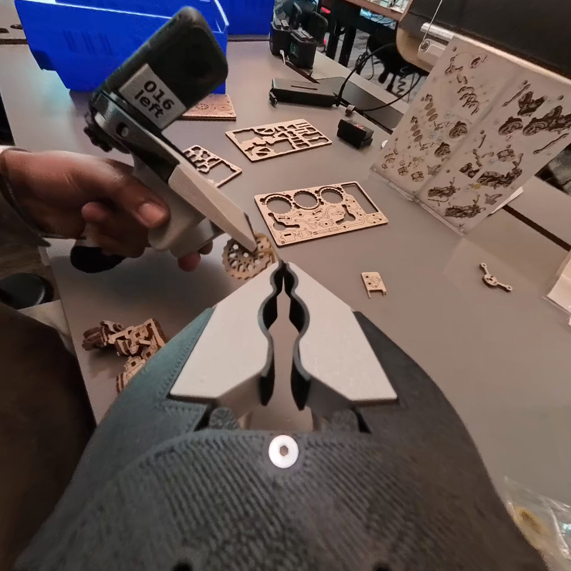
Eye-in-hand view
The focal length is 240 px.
Find the distance between point (x=59, y=274) and the camera.
A) 12.2 cm
B) 22.6 cm
C) 6.5 cm
-> B)
Between point (x=143, y=281) and point (x=39, y=237), how far is it?
A) 1.5 cm
B) 4.6 cm
C) 8.0 cm
D) 2.6 cm
-> C)
From the camera's point of view, which is nearer: point (x=143, y=281) or the thin laser-cut wooden gear wheel at (x=249, y=261)?
A) the thin laser-cut wooden gear wheel at (x=249, y=261)
B) point (x=143, y=281)
-> A)
Can you measure the thin laser-cut wooden gear wheel at (x=249, y=261) to point (x=467, y=331)?
A) 48.3 cm
B) 24.5 cm
C) 187.9 cm
D) 95.3 cm
-> B)
I'd like to know which is nearer the camera: point (x=39, y=237) or point (x=347, y=250).
A) point (x=347, y=250)
B) point (x=39, y=237)
-> B)
